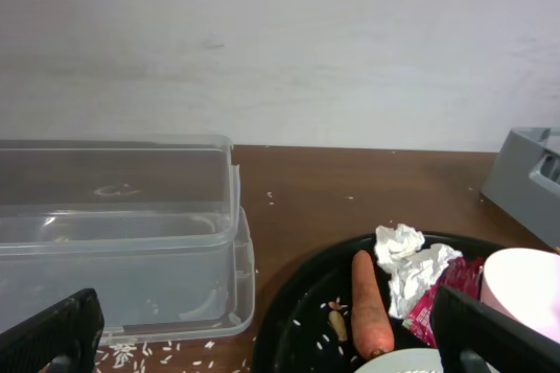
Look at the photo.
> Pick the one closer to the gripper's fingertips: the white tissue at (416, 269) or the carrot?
carrot
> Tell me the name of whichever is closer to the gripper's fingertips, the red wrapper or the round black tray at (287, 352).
round black tray
